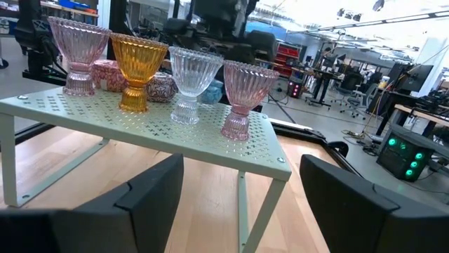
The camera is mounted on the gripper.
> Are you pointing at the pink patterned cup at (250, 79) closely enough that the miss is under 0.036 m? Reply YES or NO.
YES
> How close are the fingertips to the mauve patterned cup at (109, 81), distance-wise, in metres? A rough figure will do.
roughly 0.31 m
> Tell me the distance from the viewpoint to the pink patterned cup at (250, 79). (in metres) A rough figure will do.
roughly 0.25 m
